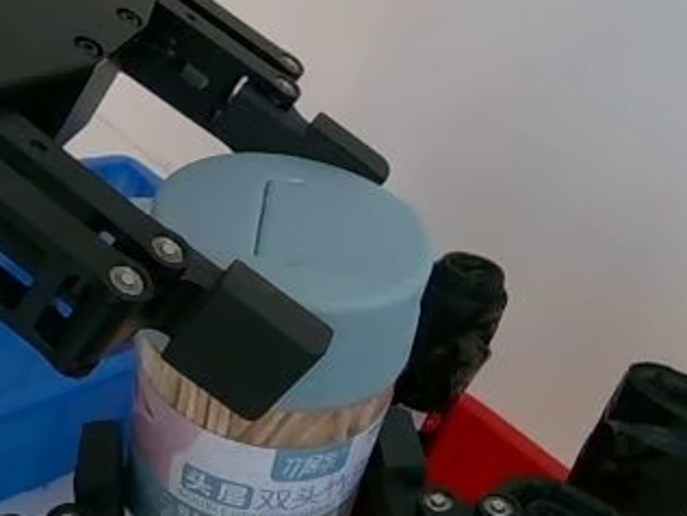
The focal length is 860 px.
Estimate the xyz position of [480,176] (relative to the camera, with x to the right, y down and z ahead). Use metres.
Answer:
(0.083, -0.052, 0.546)

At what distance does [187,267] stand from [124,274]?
0.073 ft

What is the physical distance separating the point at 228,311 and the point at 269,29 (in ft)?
1.721

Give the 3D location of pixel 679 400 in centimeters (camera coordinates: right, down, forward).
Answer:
(12.3, 5.2, 34.2)

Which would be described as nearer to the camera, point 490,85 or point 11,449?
point 11,449

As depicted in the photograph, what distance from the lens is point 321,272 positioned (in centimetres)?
13.1

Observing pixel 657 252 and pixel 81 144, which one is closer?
pixel 657 252

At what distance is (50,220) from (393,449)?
0.251 feet

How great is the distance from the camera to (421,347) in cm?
37.8

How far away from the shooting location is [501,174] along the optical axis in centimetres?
53.8

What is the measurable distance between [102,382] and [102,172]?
0.654 ft

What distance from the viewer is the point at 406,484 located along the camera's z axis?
0.152m

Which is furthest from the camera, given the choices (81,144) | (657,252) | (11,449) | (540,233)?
(81,144)

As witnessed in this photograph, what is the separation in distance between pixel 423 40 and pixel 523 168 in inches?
4.13

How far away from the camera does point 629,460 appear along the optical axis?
1.103 feet

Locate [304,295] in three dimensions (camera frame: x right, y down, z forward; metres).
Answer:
(-0.006, 0.005, 0.125)

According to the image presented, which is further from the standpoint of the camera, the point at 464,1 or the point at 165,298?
the point at 464,1

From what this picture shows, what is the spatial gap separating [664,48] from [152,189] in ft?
1.002

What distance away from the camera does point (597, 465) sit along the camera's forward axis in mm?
348

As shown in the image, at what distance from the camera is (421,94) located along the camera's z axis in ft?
1.839

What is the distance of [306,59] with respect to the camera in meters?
0.608

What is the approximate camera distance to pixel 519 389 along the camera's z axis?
559 mm

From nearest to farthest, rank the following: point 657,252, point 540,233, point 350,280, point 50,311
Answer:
point 50,311 → point 350,280 → point 657,252 → point 540,233
